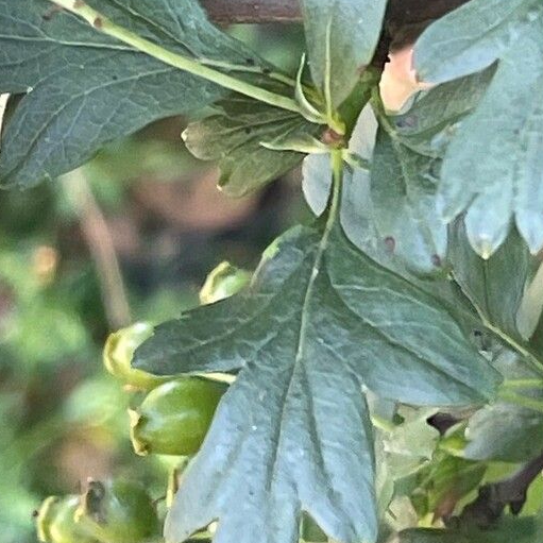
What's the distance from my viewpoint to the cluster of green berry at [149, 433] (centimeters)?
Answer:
19 cm
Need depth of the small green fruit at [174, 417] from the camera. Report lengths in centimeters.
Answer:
19 cm
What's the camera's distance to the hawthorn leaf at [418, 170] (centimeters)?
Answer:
18 cm
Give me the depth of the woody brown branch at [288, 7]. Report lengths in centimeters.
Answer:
19 cm
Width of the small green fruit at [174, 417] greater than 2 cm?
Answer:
no
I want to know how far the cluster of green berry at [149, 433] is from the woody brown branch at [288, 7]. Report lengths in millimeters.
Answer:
50 mm
